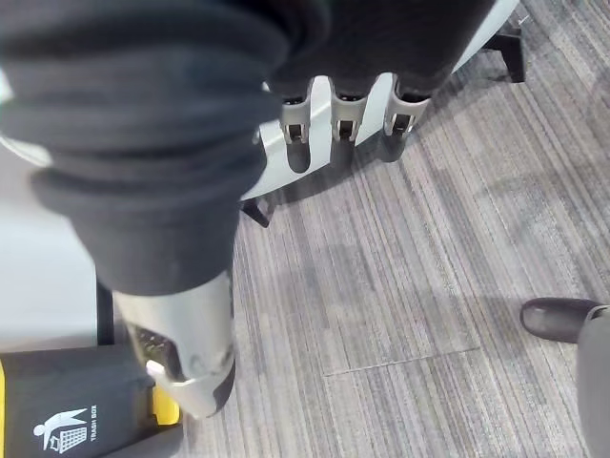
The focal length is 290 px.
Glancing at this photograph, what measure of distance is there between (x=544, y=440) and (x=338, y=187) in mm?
613

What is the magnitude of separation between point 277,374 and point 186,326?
0.70 meters

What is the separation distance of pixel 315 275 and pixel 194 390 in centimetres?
63.2

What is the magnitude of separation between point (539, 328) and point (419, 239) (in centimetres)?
24.6

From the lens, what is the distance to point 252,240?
838 millimetres

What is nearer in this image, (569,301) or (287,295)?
(569,301)

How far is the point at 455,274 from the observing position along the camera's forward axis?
1.846 ft

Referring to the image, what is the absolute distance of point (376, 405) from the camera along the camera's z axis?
57.5 centimetres

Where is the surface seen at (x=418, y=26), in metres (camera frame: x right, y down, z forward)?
(0.021, -0.036, 0.049)

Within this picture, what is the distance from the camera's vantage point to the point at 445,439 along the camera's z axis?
0.52 metres

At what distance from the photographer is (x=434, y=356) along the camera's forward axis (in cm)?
54.9

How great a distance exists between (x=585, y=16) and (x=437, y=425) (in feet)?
2.77

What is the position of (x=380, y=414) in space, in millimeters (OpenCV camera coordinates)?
(166, 345, 569)

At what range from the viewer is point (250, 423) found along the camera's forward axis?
69.7 centimetres

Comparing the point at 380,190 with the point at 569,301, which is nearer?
the point at 569,301

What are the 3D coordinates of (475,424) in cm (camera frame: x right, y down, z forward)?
(31.2, 32.2, 50.1)

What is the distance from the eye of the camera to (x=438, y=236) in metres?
0.59

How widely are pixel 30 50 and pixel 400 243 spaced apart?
646 mm

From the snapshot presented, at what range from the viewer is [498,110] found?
0.59 metres

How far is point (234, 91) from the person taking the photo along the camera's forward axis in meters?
0.04

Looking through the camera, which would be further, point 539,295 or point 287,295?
point 287,295
